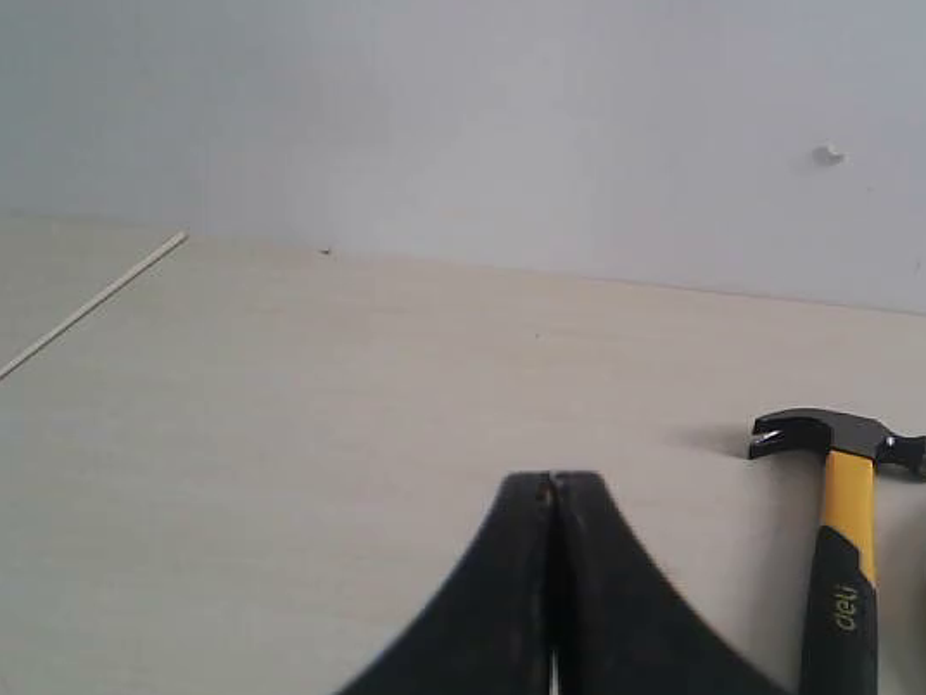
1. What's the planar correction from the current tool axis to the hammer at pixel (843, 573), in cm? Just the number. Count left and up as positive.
(-13.4, -18.0)
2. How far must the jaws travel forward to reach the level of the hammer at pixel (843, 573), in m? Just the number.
0.224
